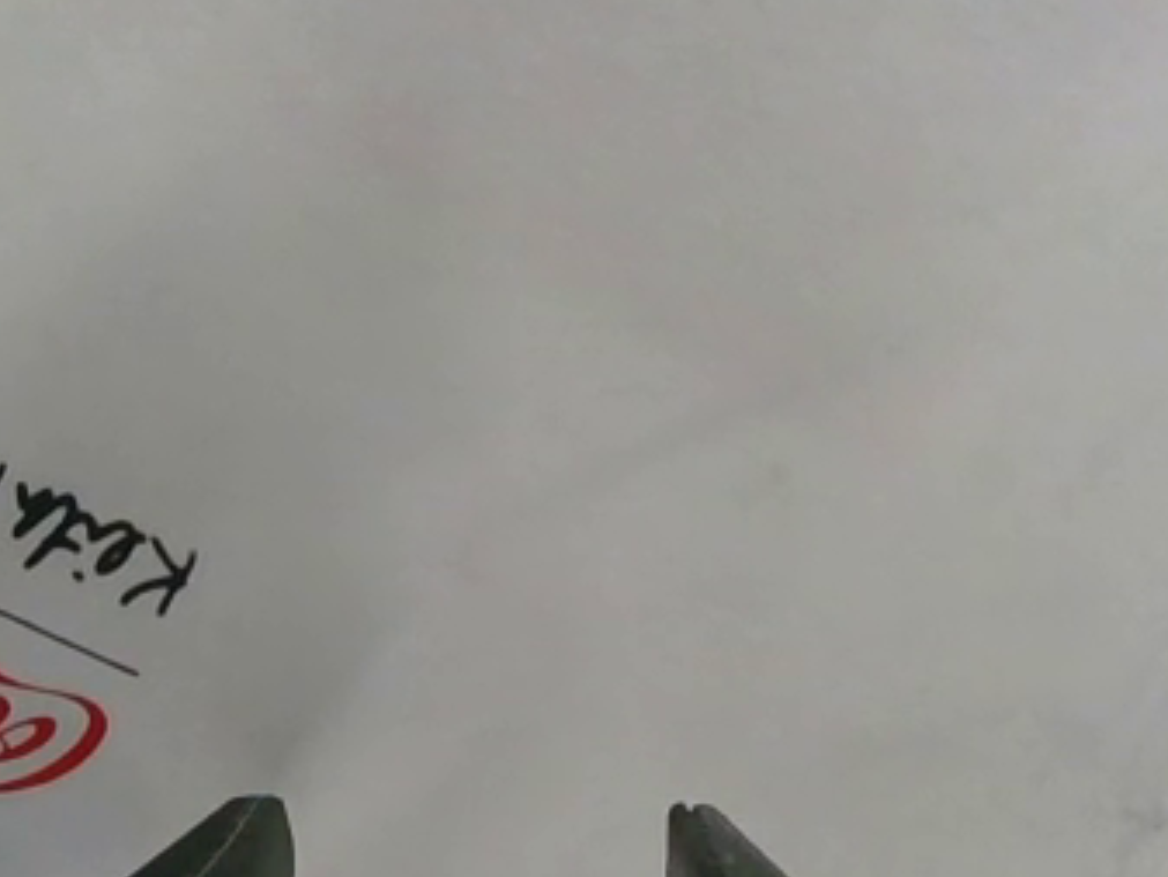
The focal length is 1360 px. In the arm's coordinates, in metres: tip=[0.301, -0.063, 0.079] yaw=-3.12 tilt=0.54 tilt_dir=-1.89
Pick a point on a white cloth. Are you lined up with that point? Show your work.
White cloth: at (899, 313)
Going straight down, the gripper lands at: (405, 617)
Error right in the picture ≈ 0.080 m
Error up in the picture ≈ 0.045 m
Picture right, in the arm's axes = (cos(yaw), sin(yaw)) = (cos(-3.12), sin(-3.12)) = (-1.000, -0.022)
Picture up, in the arm's axes = (-sin(yaw), cos(yaw)) = (0.022, -1.000)
Move = error right * picture right + error up * picture up = 0.080 * (-1.000, -0.022) + 0.045 * (0.022, -1.000) = (-0.079, -0.047) m
Goal = tip + move = (0.301, -0.063) + (-0.079, -0.047) = (0.222, -0.110) m
Distance to move = sqrt((-0.079)^2 + (-0.047)^2) = 0.092 m
Lined up (within 0.02 m)? 0.092 >= 0.02, so no
